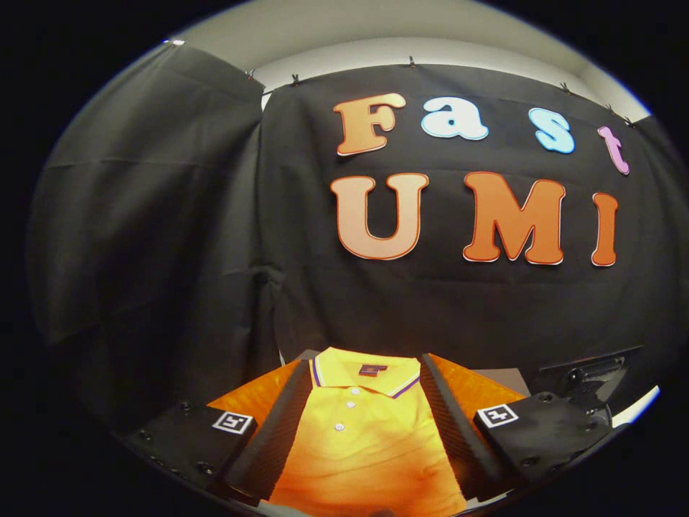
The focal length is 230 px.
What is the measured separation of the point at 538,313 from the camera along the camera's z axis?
57.0cm

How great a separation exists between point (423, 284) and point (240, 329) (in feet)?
2.179

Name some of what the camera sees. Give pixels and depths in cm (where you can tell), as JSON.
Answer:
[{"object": "worktop", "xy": [509, 377], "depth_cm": 28.7}, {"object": "shirt", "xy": [364, 438]}, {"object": "dark bracket", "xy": [587, 374]}]

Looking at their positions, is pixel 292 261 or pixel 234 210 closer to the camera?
pixel 234 210

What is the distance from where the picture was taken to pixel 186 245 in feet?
1.959

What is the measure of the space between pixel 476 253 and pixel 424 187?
0.986 feet

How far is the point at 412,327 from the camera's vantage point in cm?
76.6

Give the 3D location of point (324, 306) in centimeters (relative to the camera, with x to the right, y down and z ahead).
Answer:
(-7.9, 21.7, 90.4)

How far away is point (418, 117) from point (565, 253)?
769 millimetres

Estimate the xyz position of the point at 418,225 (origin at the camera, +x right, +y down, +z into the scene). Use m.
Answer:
(0.236, -0.126, 0.729)

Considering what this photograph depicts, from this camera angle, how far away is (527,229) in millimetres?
572

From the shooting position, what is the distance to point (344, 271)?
0.859m

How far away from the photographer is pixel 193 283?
0.617 metres

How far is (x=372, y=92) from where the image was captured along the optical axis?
76.9 cm

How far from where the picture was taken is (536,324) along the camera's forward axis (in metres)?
0.573

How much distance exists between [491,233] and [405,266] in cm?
31.2

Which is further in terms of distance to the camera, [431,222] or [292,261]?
[292,261]
